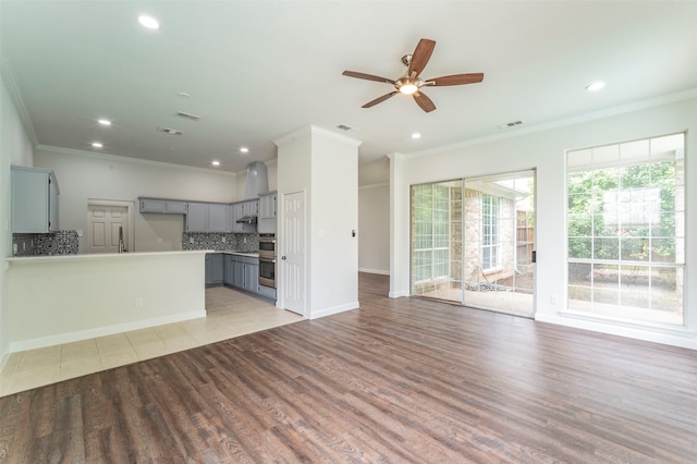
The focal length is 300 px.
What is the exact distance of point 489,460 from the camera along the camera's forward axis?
5.93 ft

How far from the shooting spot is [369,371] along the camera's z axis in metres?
2.96

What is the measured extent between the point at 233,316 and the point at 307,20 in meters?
4.31

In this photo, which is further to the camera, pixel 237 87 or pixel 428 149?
pixel 428 149

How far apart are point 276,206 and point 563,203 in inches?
187

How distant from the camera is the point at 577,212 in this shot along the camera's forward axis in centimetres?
444

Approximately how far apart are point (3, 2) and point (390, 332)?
482 cm

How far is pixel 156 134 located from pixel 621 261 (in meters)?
7.51

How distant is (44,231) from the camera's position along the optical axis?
3801 mm

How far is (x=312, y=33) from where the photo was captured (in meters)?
2.51

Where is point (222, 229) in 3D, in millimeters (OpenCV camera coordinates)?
(-3318, -72, 7789)

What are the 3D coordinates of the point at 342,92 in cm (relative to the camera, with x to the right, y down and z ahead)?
(-7, -168, 354)

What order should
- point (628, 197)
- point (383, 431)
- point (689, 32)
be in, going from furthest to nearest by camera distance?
point (628, 197) → point (689, 32) → point (383, 431)

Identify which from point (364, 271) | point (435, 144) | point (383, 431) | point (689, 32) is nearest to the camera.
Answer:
point (383, 431)

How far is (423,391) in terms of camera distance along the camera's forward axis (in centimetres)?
259

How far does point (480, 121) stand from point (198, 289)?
517 cm

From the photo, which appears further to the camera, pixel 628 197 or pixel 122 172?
pixel 122 172

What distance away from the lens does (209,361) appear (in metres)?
3.21

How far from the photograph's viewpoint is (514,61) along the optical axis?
115 inches

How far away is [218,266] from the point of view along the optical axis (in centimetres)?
759

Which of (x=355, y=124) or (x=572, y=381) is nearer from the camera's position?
(x=572, y=381)

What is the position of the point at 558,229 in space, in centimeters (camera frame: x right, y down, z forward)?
(319, -4, 450)

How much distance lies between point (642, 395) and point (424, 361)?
5.99 feet
